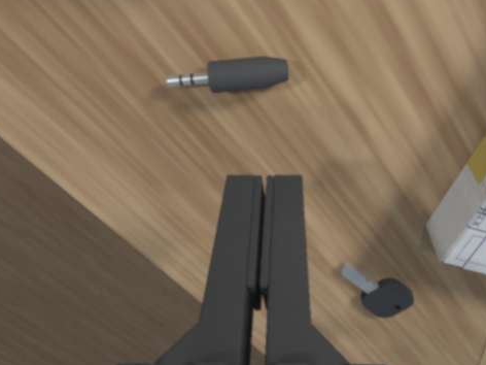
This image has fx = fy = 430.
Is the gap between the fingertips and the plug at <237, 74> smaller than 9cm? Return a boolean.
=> true
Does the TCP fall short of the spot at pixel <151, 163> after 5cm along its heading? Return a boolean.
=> false
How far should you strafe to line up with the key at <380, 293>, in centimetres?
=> right by 4.5
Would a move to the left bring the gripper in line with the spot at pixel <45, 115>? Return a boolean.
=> true
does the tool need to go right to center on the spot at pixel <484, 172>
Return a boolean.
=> true
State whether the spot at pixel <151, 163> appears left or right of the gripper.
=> left
